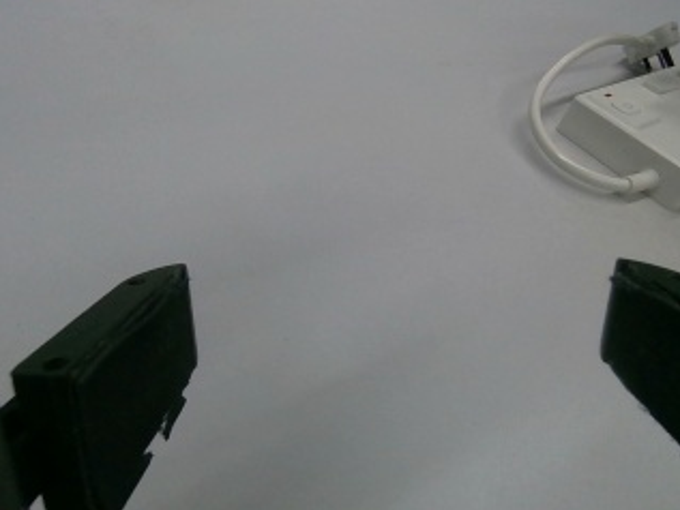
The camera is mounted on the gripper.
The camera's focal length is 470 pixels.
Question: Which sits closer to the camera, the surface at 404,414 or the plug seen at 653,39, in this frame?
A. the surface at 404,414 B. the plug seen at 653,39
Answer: A. the surface at 404,414

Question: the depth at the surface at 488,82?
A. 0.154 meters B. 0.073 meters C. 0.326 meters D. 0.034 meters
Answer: C. 0.326 meters

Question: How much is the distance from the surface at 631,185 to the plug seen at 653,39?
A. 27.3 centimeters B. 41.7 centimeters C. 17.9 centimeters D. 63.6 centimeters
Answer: C. 17.9 centimeters

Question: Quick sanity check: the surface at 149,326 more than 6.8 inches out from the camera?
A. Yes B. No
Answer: B. No

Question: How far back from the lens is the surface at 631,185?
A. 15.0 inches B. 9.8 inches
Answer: B. 9.8 inches

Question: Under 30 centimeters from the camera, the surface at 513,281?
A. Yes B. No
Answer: A. Yes

